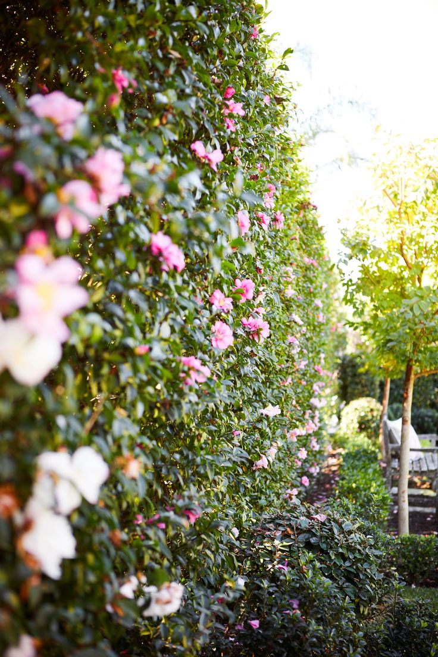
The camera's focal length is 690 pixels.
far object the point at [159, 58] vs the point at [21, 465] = point at [159, 58]
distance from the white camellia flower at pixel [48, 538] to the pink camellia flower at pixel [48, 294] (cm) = 24
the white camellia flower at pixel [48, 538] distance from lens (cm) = 66
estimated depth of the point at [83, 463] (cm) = 69
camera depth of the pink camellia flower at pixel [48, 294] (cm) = 66
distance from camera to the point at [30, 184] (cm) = 67
